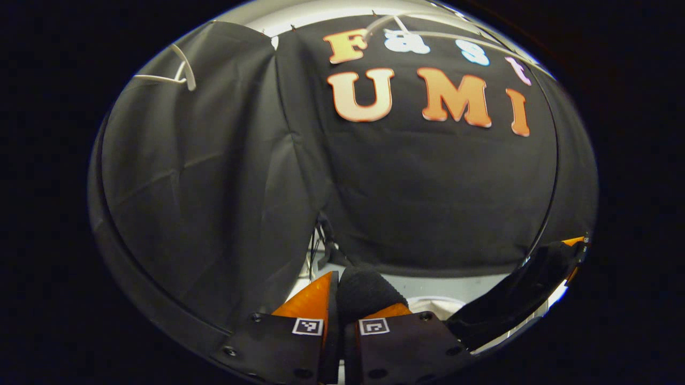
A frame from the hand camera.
Depth of the spot at (331, 114) minus depth of the spot at (432, 95)?
A. 0.484 m
B. 0.264 m
C. 0.889 m
B.
Let me know the depth of the spot at (435, 143).
A. 1.205 m
B. 2.222 m
C. 4.096 m
D. 0.654 m
D.
Give an estimate of the distance between the spot at (245, 128) and the spot at (331, 114).
A. 0.447 m
B. 0.292 m
C. 0.190 m
D. 0.684 m
A.
Camera-to-spot at (410, 187) range?
A. 0.782 m
B. 0.415 m
C. 1.472 m
A.
Measure the straight-line distance from the spot at (410, 187) to the spot at (432, 95).
A. 0.516 m
B. 0.345 m
C. 0.155 m
D. 0.231 m
A.
Is it the spot at (245, 128) or the spot at (281, 83) that's closer to the camera?
A. the spot at (245, 128)
B. the spot at (281, 83)
A.
camera to the spot at (230, 280) distance pls
A. 0.385 m
B. 0.565 m
B.
How far apart, point to point, are the spot at (230, 280) and the spot at (281, 83)?
A. 0.772 m
B. 1.195 m
C. 2.864 m
D. 1.850 m
B.
